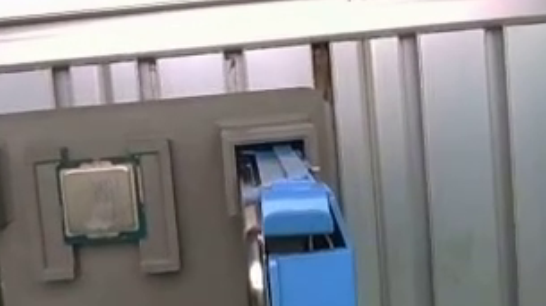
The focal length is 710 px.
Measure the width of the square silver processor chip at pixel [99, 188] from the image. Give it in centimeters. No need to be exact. approx. 3 centimeters
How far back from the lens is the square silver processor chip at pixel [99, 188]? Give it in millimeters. approx. 308 millimeters
